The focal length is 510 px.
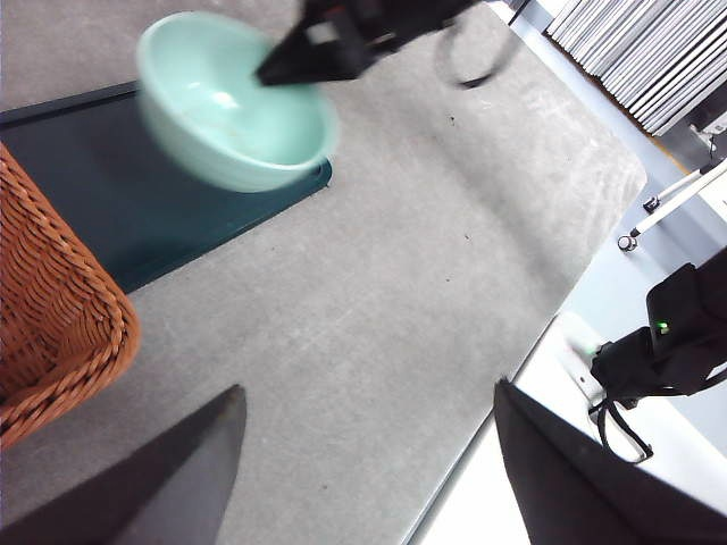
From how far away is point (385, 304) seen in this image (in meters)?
0.458

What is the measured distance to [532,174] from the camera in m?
0.698

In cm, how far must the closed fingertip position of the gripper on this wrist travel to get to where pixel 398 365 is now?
31.2

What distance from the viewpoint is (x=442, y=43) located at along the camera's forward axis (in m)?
0.775

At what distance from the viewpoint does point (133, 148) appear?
1.353ft

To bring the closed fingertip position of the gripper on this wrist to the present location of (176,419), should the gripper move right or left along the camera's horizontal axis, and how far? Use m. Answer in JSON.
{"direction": "left", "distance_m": 0.124}

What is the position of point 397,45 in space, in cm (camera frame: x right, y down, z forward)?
(1.8, -16.5, 37.6)

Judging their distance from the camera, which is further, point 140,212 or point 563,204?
point 563,204

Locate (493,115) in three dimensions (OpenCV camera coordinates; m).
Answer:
(0.172, -0.224, 0.734)

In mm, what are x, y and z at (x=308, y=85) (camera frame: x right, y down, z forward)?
(-50, -147, 405)

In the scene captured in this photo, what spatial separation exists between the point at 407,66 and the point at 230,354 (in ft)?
1.604

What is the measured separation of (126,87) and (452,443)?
401mm

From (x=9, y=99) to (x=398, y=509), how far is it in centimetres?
41.5

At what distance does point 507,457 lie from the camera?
11.2cm

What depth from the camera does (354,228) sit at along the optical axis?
1.602ft

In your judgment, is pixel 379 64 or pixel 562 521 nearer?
pixel 562 521

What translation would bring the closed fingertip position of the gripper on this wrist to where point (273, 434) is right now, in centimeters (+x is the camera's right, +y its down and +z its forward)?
(-6.8, 8.0, 22.8)

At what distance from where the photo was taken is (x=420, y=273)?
501 mm

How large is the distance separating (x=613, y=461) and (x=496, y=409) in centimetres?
3.6

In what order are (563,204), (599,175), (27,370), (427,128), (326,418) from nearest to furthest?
(27,370) → (326,418) → (427,128) → (563,204) → (599,175)

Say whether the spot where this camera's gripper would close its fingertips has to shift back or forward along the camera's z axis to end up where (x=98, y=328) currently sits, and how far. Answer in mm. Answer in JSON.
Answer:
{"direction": "forward", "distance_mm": 159}

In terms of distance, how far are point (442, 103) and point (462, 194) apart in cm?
15.7

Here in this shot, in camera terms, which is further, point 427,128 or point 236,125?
point 427,128

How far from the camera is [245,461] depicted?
13.16 inches

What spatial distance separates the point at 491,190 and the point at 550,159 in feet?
0.556

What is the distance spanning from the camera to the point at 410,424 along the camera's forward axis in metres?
0.407

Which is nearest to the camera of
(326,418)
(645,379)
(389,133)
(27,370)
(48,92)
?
(27,370)
